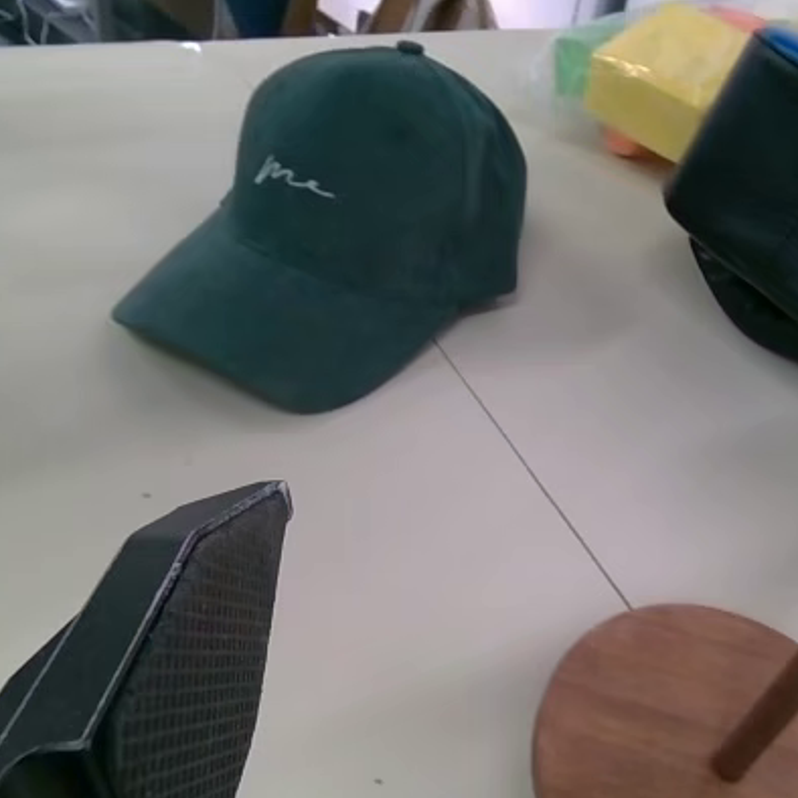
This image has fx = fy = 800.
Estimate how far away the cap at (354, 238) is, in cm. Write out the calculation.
Real span ≈ 15.3 cm
Opposite edges: (235, 162), (468, 312)
Span in pixels = √((468 - 235)² + (312 - 162)²) = 277 px
Depth = focal length · real span / span in pixels = 800 · 15.3 / 277 = 44.2 cm
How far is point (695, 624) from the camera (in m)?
0.333
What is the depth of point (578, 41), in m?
0.625
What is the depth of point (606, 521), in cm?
38.3
